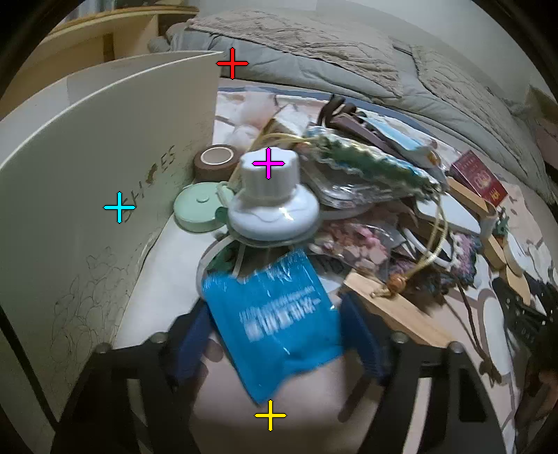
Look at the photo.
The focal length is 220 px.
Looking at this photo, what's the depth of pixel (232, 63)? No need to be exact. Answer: 44 centimetres.
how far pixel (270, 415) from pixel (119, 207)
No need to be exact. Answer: 13 centimetres.
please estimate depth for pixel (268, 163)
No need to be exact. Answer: 10 centimetres.
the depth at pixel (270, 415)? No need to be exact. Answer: 8 centimetres.
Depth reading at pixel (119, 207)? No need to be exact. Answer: 9 centimetres.
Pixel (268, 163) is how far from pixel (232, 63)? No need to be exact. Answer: 58 centimetres.
